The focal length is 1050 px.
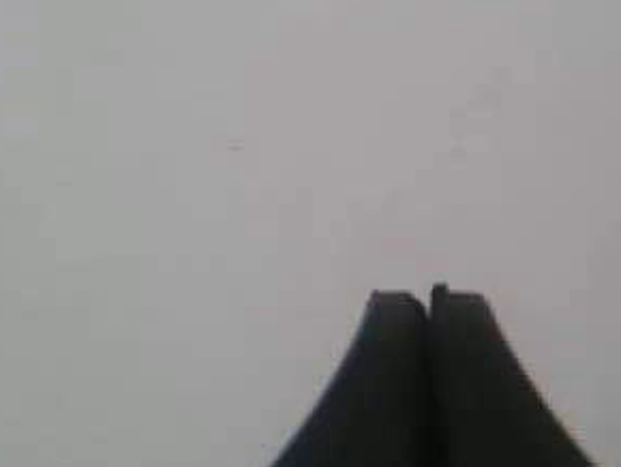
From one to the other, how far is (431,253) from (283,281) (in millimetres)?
42

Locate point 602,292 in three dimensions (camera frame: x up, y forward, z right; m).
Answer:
(-0.016, 0.284, 0.079)

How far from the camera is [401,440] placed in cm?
8.8

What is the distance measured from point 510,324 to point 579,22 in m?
0.14

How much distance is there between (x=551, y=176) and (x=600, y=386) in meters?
0.07

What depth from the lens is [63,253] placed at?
1.004 feet

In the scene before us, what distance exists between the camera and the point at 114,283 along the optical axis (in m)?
0.30

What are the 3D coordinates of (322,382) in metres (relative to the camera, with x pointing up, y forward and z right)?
(-0.037, 0.272, 0.003)

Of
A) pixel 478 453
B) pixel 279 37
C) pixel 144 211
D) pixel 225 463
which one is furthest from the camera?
pixel 279 37

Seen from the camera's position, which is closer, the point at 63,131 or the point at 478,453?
the point at 478,453

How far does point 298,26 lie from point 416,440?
0.30m

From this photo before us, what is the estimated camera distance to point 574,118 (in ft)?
1.09

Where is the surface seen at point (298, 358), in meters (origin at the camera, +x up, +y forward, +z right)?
(-0.031, 0.277, -0.003)

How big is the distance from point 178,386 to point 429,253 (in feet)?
0.25

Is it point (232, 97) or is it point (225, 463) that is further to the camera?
point (232, 97)

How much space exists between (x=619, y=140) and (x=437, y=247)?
0.242 feet

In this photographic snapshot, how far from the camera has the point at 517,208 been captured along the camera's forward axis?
307mm

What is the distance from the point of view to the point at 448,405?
0.305 feet

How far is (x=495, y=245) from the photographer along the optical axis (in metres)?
0.30

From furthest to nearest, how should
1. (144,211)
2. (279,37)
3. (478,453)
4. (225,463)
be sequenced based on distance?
1. (279,37)
2. (144,211)
3. (225,463)
4. (478,453)

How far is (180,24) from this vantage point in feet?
1.23

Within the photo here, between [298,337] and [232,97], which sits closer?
[298,337]

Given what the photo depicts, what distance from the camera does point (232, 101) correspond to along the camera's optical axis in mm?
346
